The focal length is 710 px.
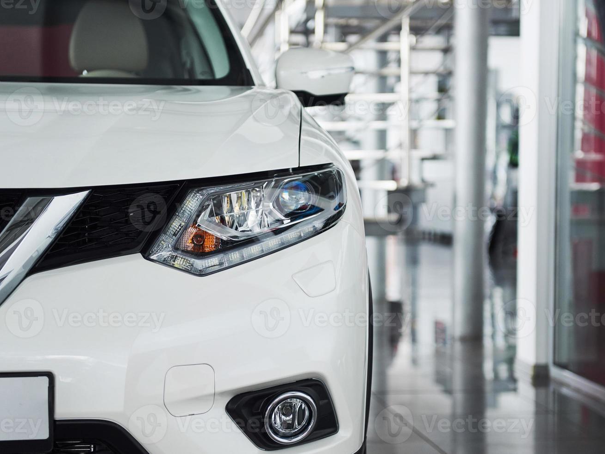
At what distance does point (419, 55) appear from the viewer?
13.2 meters

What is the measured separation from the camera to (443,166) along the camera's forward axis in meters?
13.1

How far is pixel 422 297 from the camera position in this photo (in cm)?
546

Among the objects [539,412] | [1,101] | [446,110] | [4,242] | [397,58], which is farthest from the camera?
[446,110]

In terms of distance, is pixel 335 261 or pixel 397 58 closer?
pixel 335 261

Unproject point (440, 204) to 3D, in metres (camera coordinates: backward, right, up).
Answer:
(-12.52, 2.43, 0.39)

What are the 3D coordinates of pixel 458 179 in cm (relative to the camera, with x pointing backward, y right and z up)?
(-394, 86, 26)

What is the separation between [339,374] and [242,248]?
250 millimetres

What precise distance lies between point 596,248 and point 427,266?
501 centimetres

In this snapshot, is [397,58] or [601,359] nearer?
[601,359]

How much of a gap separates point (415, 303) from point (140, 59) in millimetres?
3583

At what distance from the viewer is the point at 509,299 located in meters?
5.53

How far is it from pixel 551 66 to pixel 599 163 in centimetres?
52

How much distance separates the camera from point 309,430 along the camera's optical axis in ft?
3.68

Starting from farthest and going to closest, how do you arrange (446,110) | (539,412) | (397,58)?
(446,110), (397,58), (539,412)

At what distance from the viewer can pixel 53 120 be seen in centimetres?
119

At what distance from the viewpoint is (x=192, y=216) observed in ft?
3.71

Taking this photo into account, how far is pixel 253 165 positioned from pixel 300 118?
247 mm

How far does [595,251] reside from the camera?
292 cm

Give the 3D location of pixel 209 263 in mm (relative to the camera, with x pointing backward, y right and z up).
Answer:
(-1100, -144, -57)

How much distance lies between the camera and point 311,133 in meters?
1.31

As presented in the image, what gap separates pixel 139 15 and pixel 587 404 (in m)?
2.11

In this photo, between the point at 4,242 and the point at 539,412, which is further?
the point at 539,412
